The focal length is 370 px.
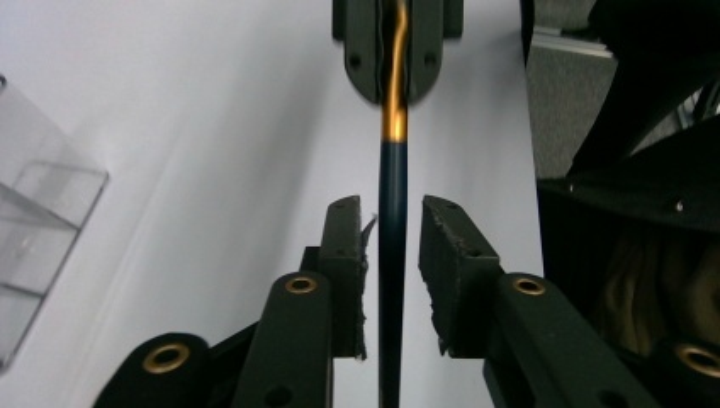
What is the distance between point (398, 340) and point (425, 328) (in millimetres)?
125

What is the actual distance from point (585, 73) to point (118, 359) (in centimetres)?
139.5

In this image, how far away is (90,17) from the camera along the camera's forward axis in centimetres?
30.8

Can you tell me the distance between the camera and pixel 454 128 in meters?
0.28

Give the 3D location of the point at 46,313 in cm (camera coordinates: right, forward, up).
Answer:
(-17.7, 20.6, -6.2)

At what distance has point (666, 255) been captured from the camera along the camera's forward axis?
301 mm

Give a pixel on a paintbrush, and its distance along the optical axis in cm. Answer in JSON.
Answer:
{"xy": [391, 196], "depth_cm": 8.7}

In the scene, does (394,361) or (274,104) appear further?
(274,104)

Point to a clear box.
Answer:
(43, 221)

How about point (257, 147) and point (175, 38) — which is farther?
point (175, 38)

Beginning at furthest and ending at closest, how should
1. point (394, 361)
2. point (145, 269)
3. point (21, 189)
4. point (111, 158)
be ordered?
1. point (111, 158)
2. point (145, 269)
3. point (21, 189)
4. point (394, 361)

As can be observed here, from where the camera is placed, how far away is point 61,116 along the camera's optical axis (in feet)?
0.86

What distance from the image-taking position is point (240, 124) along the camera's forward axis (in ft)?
0.88

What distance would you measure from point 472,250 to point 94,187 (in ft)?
0.82

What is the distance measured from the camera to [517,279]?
2.92 inches

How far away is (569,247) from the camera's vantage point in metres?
0.35

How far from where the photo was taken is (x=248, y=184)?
0.25 m

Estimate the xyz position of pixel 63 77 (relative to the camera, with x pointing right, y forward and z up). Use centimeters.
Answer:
(-22.6, 27.9, 9.7)

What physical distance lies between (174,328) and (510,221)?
21.7cm
